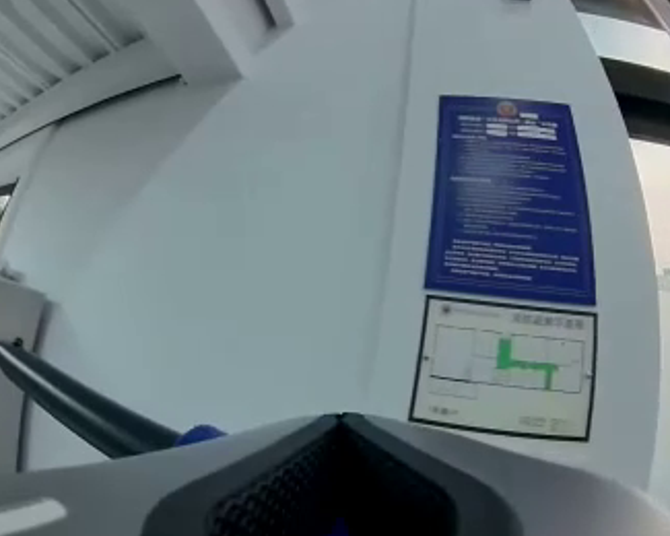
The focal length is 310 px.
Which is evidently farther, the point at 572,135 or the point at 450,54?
the point at 450,54

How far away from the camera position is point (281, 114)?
77.1cm

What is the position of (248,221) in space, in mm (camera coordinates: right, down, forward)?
(-196, -104, 688)

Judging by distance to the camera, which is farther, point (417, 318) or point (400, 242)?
point (400, 242)

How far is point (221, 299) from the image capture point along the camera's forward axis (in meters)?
0.643

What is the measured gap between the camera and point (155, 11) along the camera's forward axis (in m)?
0.662

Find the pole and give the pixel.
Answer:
[34, 390]

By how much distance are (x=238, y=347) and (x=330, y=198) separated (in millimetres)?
357

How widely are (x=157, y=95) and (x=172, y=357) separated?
0.978 meters

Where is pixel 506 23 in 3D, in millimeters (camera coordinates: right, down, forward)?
(473, -687, 666)

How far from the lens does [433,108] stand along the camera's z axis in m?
0.630

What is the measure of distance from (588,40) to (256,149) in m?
0.966

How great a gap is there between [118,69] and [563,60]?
1596 mm

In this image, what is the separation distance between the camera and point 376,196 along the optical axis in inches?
24.13

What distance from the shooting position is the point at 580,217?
1.551 ft

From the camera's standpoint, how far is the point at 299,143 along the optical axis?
718 mm

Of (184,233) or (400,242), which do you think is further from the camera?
(184,233)

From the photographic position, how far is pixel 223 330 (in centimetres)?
62.0
